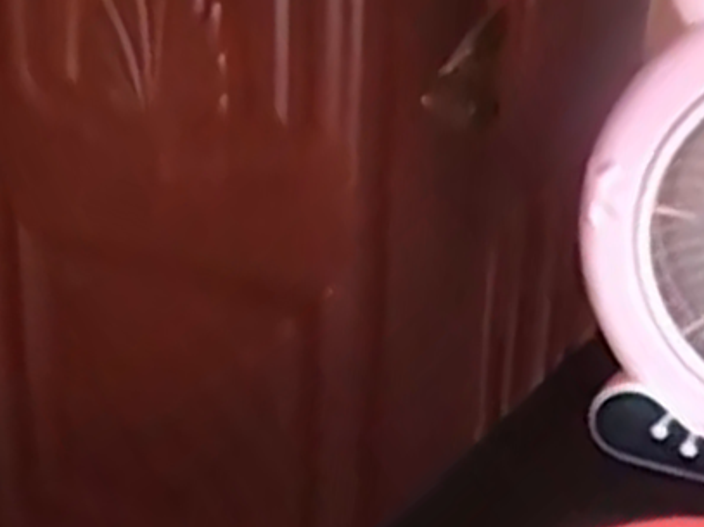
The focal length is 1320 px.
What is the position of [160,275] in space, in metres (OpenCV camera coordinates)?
(-0.205, 0.013, 1.404)

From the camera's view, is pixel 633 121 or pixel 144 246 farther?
pixel 144 246

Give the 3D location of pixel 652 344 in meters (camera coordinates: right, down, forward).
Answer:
(0.158, 0.043, 0.693)

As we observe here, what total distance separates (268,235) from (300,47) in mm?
208

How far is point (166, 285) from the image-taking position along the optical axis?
1409mm

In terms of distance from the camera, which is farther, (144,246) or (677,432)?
(144,246)

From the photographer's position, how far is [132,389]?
4.955ft

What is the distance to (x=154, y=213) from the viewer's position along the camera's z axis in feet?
4.453

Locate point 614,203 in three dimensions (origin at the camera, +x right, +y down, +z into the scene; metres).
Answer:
(0.134, -0.031, 0.675)

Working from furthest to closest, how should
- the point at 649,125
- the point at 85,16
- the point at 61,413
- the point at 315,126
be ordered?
the point at 61,413
the point at 85,16
the point at 315,126
the point at 649,125

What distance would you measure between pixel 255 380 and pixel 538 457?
0.748m

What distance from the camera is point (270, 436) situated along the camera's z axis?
1.465 meters

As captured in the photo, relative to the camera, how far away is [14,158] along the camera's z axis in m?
1.436

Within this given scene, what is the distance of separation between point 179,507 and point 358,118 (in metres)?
0.597

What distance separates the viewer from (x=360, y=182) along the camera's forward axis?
1.211 metres

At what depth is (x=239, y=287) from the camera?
1.361m

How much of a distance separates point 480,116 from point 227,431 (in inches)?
25.78

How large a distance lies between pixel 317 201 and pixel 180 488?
468mm

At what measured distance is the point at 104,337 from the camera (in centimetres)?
147.5

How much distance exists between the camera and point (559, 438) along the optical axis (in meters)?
0.735

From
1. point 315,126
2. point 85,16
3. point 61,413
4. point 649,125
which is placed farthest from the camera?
point 61,413

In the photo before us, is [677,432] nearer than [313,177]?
Yes

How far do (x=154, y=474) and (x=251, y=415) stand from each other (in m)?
0.161
